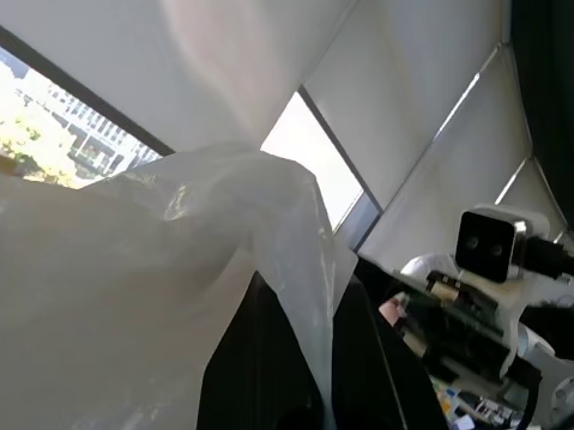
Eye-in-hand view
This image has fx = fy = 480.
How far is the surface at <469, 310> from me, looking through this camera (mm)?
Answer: The surface at <469, 310> sits about 269 millimeters away.
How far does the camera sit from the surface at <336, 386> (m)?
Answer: I'd estimate 0.064 meters.
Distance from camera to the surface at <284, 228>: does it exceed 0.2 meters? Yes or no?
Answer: no
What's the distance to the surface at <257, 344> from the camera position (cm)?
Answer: The camera is 6.5 centimeters from the surface at <257, 344>.
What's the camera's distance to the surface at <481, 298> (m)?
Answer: Maybe 0.269 meters.
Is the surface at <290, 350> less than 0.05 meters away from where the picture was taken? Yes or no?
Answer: no
